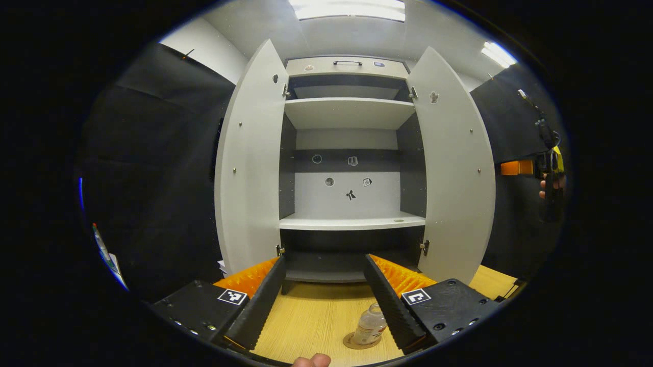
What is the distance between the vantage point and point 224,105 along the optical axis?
2.769 ft

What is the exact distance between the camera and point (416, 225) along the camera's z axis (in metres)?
0.41

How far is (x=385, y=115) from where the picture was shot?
0.54 m

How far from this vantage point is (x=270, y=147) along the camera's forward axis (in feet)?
1.26

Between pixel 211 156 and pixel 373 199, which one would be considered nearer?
pixel 373 199

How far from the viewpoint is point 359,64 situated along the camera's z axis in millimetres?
450

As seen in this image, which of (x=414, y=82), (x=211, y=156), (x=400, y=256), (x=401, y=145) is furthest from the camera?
(x=211, y=156)

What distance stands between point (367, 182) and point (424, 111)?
0.40 metres

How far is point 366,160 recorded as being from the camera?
683 millimetres

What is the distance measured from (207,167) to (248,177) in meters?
0.73

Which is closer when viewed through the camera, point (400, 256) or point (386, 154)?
point (400, 256)

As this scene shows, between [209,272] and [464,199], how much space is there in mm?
1194

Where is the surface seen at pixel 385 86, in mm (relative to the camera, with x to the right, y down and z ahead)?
(244, -457, 512)

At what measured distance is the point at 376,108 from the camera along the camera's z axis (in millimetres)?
490

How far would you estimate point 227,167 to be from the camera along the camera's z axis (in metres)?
0.22

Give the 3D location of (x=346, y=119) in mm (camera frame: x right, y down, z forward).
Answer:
(81, -297, 594)

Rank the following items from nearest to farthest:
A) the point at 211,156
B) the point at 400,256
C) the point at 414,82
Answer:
the point at 414,82, the point at 400,256, the point at 211,156

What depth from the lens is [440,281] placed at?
0.904ft

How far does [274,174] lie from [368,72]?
1.738 feet

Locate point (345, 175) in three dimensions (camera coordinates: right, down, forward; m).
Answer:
(0.085, -0.048, 0.686)

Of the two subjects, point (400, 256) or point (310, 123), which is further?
point (310, 123)

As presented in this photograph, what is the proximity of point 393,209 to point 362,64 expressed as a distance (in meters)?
0.71

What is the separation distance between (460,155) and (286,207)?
0.56 m
